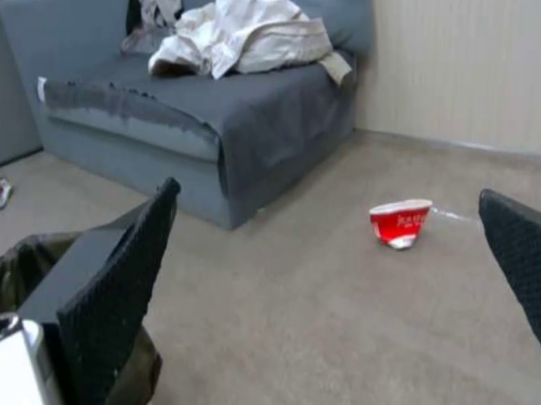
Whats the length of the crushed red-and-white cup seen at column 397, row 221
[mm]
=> roughly 130 millimetres
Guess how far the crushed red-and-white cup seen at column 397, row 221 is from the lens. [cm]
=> roughly 90 centimetres
